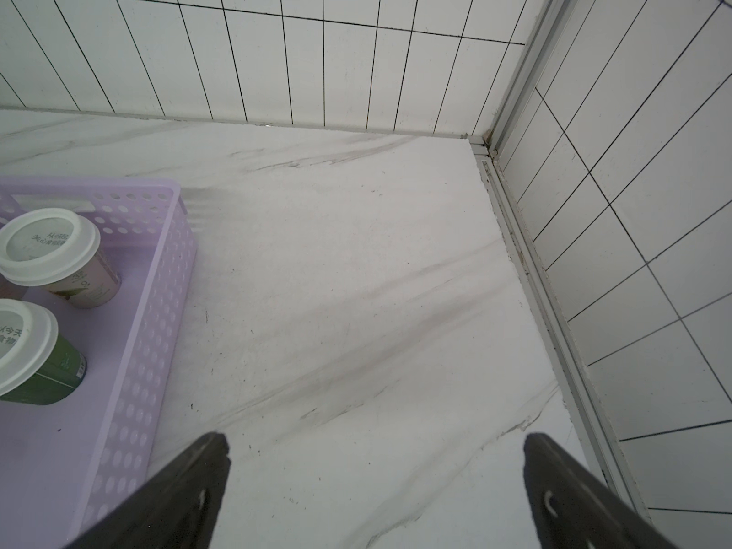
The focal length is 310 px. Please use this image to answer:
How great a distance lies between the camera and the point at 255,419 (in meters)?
0.286

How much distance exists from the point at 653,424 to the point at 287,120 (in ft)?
2.099

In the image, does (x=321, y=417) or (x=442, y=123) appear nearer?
(x=321, y=417)

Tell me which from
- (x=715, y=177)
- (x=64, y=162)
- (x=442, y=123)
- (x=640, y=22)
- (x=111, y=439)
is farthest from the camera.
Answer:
(x=442, y=123)

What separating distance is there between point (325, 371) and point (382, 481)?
4.18 inches

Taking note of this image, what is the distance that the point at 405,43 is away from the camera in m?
0.467

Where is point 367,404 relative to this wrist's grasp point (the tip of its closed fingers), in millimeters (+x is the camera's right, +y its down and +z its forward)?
(-2, 68, 206)

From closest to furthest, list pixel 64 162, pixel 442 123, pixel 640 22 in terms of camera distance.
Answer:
pixel 640 22 → pixel 64 162 → pixel 442 123

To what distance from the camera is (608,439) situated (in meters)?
0.347

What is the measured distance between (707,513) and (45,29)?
93.6 centimetres

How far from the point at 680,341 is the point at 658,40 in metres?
0.285

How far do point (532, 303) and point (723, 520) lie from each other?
0.235 meters

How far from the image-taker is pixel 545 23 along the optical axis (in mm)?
437

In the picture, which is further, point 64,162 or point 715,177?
point 64,162

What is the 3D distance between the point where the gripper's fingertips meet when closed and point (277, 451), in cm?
21.8

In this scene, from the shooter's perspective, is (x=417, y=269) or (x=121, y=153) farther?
(x=121, y=153)

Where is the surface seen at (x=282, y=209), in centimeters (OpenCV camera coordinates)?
(-11.3, -8.3, 42.3)

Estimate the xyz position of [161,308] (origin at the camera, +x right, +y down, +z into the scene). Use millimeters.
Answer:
(-182, 28, 280)

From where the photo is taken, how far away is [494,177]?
21.07 inches

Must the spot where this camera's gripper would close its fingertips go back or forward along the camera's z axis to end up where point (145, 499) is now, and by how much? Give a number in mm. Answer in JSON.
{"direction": "back", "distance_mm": 26}

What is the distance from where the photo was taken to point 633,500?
31.6cm

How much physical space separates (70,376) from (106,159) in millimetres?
305

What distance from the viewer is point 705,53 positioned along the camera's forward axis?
0.869 ft

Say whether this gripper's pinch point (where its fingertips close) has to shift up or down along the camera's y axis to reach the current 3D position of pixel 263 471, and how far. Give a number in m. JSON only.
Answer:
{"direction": "down", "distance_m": 0.107}

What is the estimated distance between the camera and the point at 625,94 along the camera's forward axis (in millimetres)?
341

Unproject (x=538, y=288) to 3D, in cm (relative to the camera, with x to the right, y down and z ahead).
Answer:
(24.2, 1.9, 42.2)

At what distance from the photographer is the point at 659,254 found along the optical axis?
305 mm
